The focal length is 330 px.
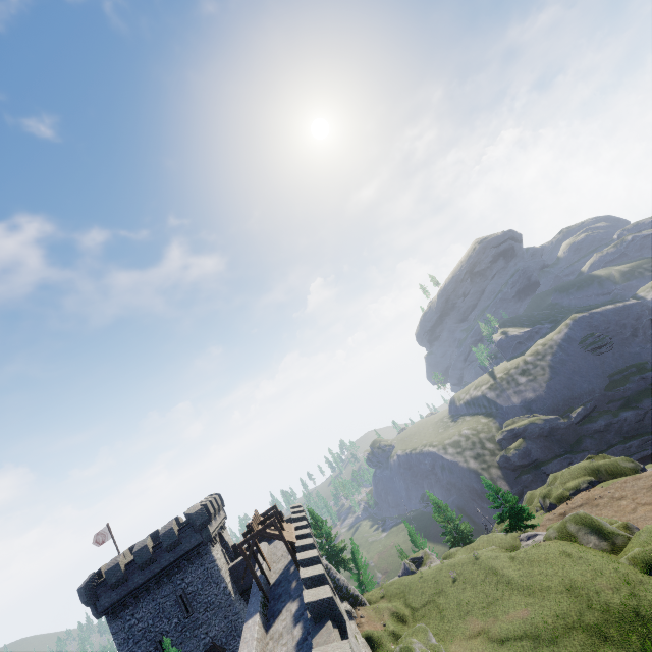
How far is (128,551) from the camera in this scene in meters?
37.4

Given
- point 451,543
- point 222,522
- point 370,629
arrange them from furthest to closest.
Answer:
point 451,543, point 222,522, point 370,629

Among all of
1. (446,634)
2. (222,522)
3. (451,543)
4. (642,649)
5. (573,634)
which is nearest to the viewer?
(642,649)

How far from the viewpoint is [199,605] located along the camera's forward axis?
30.3 m

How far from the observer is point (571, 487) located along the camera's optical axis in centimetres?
4844

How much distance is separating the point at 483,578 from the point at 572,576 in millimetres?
8314

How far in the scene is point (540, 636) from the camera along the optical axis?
23172mm

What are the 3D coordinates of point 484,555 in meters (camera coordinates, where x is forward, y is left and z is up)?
(33.84, -16.45, -23.85)

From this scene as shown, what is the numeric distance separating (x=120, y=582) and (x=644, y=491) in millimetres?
58446

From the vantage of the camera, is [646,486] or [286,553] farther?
[646,486]

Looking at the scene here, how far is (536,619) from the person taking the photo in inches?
955

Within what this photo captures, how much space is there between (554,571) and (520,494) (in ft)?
195

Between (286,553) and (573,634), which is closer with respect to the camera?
(573,634)

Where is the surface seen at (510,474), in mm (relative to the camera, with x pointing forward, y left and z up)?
(79000, -44808, -35920)

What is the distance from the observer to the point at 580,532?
98.7 feet

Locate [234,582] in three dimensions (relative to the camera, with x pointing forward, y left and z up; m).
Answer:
(33.19, 9.28, -26.08)

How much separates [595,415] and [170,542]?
94.5 m

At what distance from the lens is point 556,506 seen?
48.4 m

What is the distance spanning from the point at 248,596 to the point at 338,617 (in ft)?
80.4

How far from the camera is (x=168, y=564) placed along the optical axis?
30.6m

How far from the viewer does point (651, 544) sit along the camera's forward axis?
968 inches

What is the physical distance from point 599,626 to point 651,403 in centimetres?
7644

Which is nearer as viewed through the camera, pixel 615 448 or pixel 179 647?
pixel 179 647
